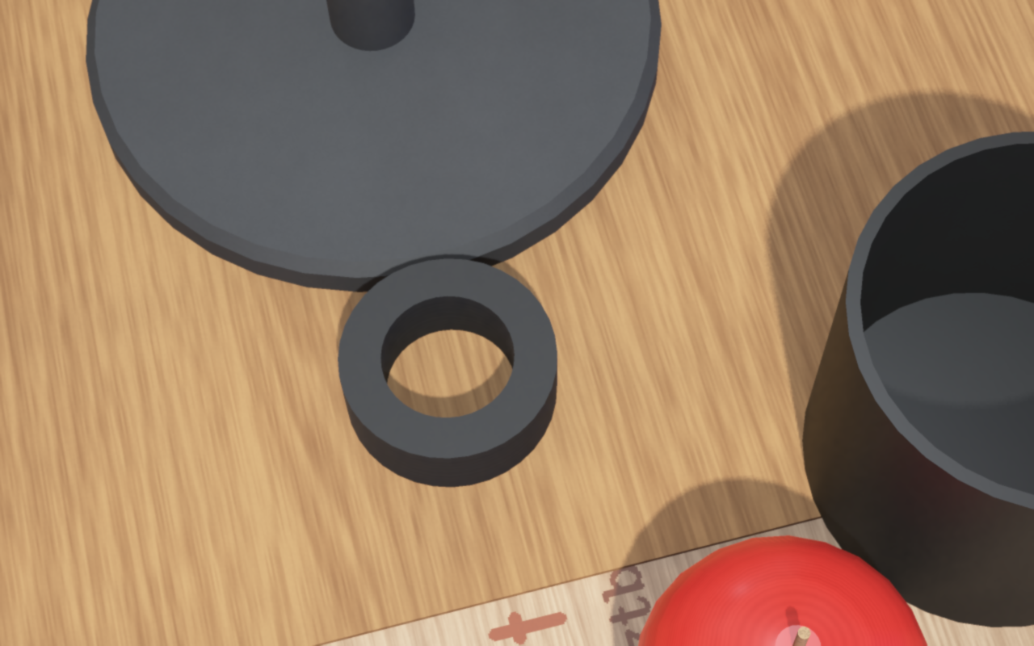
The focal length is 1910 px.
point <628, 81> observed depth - 496 millimetres
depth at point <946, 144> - 502 millimetres
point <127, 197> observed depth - 499 millimetres
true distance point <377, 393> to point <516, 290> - 43 millimetres
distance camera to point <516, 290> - 464 millimetres
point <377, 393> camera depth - 453 millimetres
